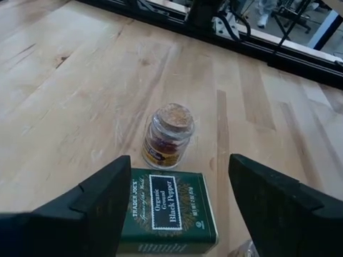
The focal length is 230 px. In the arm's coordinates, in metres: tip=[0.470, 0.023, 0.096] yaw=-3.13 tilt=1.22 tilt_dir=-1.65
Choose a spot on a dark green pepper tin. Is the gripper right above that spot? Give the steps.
Dark green pepper tin: pixel (169, 211)
Going straight down, the gripper lands at: (148, 229)
Error right in the image ≈ 0.014 m
Error up in the image ≈ 0.015 m
Image right, in the arm's axes = (cos(yaw), sin(yaw)) = (cos(-3.13), sin(-3.13)) = (-1.000, -0.012)
Image up, in the arm's axes = (-sin(yaw), cos(yaw)) = (0.012, -1.000)
Move = error right * image right + error up * image up = 0.014 * (-1.000, -0.012) + 0.015 * (0.012, -1.000) = (-0.014, -0.015) m
New position = tip + move = (0.470, 0.023) + (-0.014, -0.015) = (0.456, 0.008) m
Distance to move = sqrt((-0.014)^2 + (-0.015)^2) = 0.021 m
Lined up (within 0.02 m)? 0.021 >= 0.02, so no
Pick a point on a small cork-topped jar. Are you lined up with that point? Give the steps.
Small cork-topped jar: pixel (169, 136)
Going straight down, the gripper lands at: (148, 229)
Error right in the image ≈ 0.011 m
Error up in the image ≈ 0.073 m
Image right, in the arm's axes = (cos(yaw), sin(yaw)) = (cos(-3.13), sin(-3.13)) = (-1.000, -0.012)
Image up, in the arm's axes = (-sin(yaw), cos(yaw)) = (0.012, -1.000)
Move = error right * image right + error up * image up = 0.011 * (-1.000, -0.012) + 0.073 * (0.012, -1.000) = (-0.010, -0.073) m
New position = tip + move = (0.470, 0.023) + (-0.010, -0.073) = (0.460, -0.050) m
Distance to move = sqrt((-0.010)^2 + (-0.073)^2) = 0.074 m
Lined up (within 0.02 m)? 0.074 >= 0.02, so no
